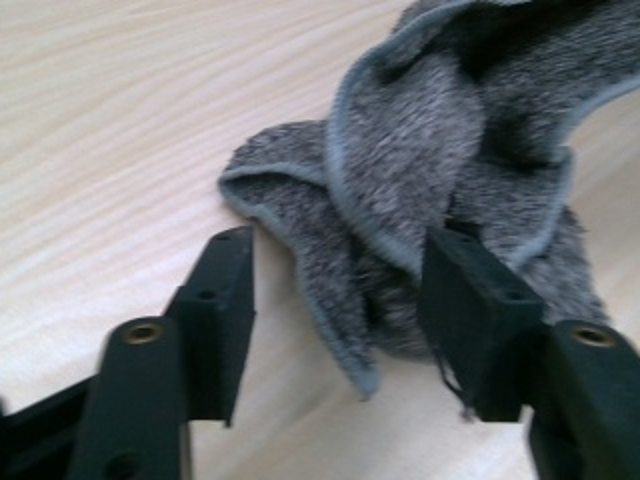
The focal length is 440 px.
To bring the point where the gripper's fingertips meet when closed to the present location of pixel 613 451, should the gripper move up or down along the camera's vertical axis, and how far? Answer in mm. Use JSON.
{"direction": "down", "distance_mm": 17}

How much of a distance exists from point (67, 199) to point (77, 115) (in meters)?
0.052

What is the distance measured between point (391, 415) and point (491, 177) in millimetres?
95

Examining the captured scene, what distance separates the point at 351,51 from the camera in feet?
0.861

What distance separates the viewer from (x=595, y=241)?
0.685 ft

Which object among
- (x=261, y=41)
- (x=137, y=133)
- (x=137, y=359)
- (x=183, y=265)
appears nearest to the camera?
(x=137, y=359)

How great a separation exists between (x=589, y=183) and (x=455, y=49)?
12.5 centimetres

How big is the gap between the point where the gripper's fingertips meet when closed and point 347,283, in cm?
3.4

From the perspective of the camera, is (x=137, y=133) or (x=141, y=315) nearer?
(x=141, y=315)

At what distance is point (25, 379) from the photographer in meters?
0.143

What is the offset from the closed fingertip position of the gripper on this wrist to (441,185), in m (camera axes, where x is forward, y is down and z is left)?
(0.028, -0.025, -0.034)

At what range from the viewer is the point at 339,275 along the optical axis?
0.148 metres

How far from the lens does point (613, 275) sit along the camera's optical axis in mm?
200

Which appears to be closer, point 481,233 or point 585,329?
point 585,329

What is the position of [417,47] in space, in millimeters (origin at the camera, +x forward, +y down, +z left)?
(144, -64, -32)

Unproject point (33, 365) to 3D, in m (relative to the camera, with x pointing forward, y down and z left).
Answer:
(0.146, 0.044, 0.100)

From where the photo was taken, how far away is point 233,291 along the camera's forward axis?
81mm

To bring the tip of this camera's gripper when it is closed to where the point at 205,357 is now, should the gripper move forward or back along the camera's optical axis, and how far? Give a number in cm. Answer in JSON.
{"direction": "back", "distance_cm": 3.8}

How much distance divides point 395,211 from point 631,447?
0.090 metres

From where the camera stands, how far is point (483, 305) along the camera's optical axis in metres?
0.078

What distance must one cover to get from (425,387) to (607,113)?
0.691 ft

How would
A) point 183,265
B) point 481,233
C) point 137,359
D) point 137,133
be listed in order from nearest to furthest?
1. point 137,359
2. point 481,233
3. point 183,265
4. point 137,133

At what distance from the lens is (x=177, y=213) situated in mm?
186

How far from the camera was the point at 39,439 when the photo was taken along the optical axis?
0.061m

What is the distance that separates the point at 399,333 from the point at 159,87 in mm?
176

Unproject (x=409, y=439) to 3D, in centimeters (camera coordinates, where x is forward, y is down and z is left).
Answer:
(15.1, 6.9, -3.0)

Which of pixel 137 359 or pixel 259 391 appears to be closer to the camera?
pixel 137 359
